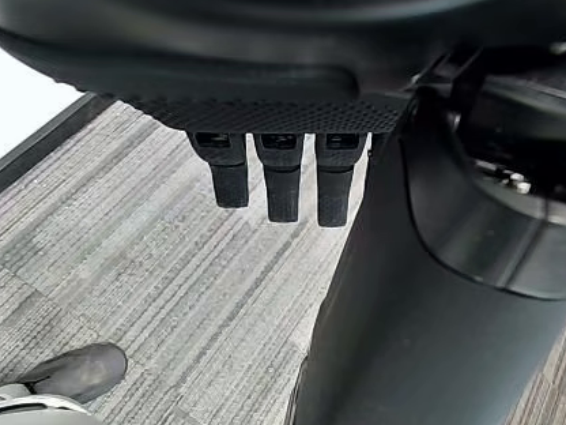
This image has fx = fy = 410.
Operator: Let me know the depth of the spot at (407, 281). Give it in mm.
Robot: Around 62 mm.
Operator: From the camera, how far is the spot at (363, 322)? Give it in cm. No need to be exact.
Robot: 7 cm, roughly.
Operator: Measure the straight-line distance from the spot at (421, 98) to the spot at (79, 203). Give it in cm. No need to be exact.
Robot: My estimate is 60 cm.
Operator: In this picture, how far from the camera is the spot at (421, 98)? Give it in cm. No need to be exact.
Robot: It's roughly 6 cm from the lens.
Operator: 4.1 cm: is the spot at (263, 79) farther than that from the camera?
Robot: yes
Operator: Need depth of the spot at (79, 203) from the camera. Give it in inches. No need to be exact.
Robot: The camera is 23 in from the spot at (79, 203).
